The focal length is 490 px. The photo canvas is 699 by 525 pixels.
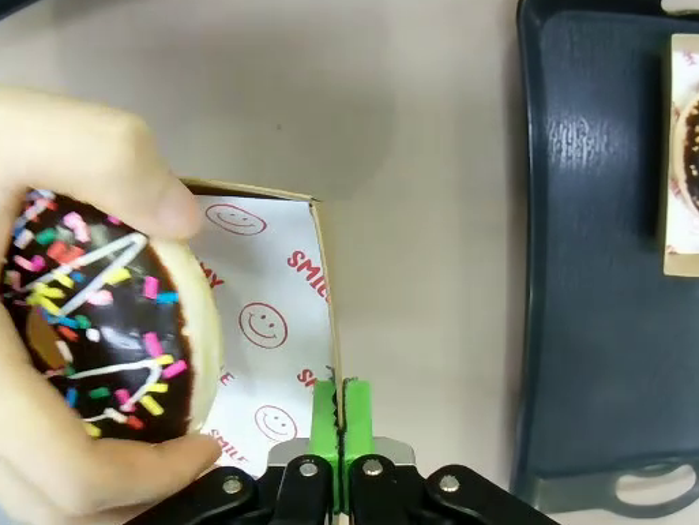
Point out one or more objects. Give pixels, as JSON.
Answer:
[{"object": "drizzled donut", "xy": [98, 321]}]

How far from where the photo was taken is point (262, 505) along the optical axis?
0.094 meters

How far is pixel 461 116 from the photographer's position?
28.2 centimetres

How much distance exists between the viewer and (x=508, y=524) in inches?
3.18

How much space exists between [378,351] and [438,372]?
0.152 ft

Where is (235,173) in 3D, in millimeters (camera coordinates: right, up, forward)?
(-73, 57, 310)

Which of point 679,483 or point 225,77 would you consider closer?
point 225,77

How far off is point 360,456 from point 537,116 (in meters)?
0.234

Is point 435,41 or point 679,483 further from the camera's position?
point 679,483

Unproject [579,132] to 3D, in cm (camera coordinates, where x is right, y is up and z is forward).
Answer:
(14.0, 7.9, 27.2)

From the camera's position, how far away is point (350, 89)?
284 mm

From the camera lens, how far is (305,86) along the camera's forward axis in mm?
286

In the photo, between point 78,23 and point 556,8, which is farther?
point 78,23

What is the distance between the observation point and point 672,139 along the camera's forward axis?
0.754 ft

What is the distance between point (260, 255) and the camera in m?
0.138

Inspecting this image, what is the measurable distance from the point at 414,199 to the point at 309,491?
0.231 meters

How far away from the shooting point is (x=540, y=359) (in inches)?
12.73

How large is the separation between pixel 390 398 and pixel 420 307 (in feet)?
0.252
